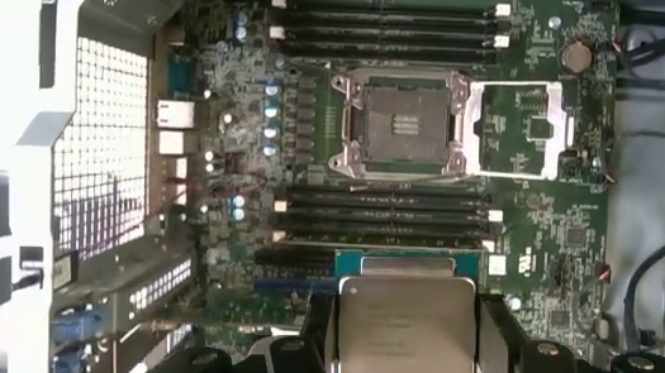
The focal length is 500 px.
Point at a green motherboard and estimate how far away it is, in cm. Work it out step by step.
Pixel: (399, 122)
Opposite edges: (190, 171), (606, 176)
Span in the image = √((606 − 190)² + (176 − 171)²) = 416 px
True span ≈ 28.5 cm
Distance = focal length × true span ÷ span in the image = 500 × 28.5 ÷ 416 = 34.3 cm
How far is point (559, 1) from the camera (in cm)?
34.1
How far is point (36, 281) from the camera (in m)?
0.202
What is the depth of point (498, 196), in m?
0.347
